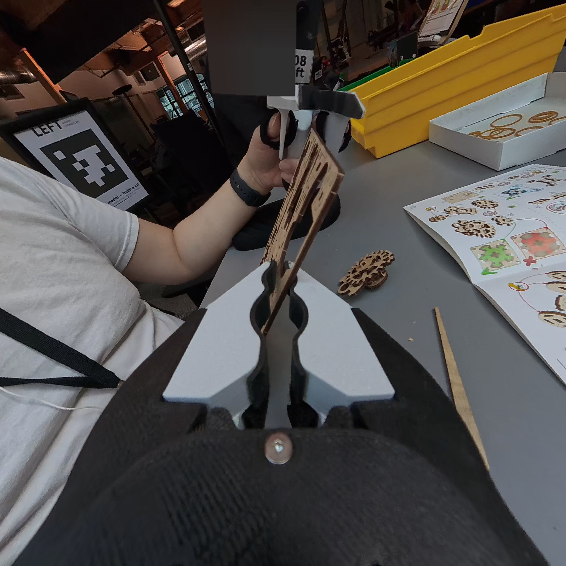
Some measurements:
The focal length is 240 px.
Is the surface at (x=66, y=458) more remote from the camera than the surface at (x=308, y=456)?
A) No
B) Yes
B

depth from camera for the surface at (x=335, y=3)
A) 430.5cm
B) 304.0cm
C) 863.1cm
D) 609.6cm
A

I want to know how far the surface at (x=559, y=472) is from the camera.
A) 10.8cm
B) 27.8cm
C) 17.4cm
A

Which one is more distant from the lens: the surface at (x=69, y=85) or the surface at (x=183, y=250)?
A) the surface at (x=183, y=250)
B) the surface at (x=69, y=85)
B

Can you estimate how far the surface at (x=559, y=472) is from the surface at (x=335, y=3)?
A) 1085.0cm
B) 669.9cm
B

